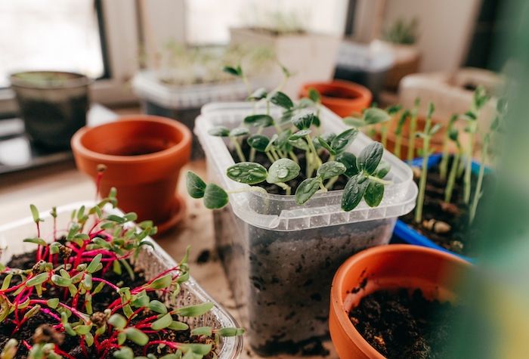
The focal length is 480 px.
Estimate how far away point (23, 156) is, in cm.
54.5
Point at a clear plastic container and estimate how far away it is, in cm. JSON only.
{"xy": [292, 239], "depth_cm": 32.7}
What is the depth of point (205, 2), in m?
0.74
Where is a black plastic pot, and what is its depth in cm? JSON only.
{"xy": [51, 105], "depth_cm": 52.2}
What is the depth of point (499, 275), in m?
0.20
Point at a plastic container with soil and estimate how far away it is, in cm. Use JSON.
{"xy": [184, 99], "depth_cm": 57.1}
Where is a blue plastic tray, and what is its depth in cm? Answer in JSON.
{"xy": [417, 236], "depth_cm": 37.1}
